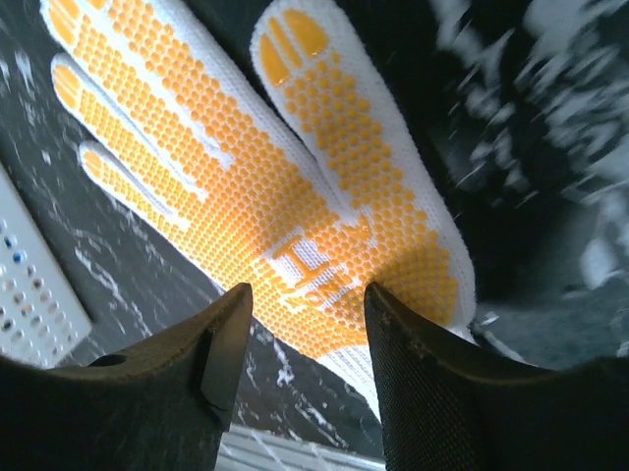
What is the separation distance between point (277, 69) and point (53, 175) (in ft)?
0.613

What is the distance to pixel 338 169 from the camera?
0.388 feet

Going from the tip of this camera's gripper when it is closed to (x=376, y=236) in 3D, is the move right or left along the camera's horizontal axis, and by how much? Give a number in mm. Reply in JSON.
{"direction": "right", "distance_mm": 23}

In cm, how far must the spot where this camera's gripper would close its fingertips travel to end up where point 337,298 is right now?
1.2

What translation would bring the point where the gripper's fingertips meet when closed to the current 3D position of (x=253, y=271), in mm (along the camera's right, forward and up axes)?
(-24, 16, 6)

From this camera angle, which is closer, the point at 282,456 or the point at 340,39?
the point at 340,39

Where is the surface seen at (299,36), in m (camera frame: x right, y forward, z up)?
(-0.004, 0.100, 0.053)

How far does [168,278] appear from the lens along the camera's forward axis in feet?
0.768

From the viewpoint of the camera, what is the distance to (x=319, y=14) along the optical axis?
95 millimetres

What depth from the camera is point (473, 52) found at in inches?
3.49

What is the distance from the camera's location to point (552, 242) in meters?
0.107

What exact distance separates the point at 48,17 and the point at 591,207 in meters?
0.184

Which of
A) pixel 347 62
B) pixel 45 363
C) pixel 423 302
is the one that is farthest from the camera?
pixel 45 363

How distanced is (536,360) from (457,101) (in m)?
0.096

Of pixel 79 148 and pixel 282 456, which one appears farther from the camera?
pixel 282 456

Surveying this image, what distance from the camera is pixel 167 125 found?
0.454ft

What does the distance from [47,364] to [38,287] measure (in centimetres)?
7.9

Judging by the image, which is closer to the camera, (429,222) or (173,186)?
(429,222)

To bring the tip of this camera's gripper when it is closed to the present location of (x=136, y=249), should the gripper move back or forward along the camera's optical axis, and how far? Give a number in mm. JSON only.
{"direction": "forward", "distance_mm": 83}

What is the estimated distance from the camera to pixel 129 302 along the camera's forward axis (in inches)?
11.47

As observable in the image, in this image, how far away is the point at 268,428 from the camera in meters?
0.311

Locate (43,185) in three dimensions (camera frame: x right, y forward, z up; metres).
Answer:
(-0.172, 0.242, 0.034)

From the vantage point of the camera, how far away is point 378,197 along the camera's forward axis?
118 millimetres

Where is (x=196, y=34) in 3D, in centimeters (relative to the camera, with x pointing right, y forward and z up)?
(-3.6, 11.5, 6.2)

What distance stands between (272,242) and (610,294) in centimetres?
10.9

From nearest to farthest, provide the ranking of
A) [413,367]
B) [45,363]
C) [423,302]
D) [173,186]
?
[413,367]
[423,302]
[173,186]
[45,363]
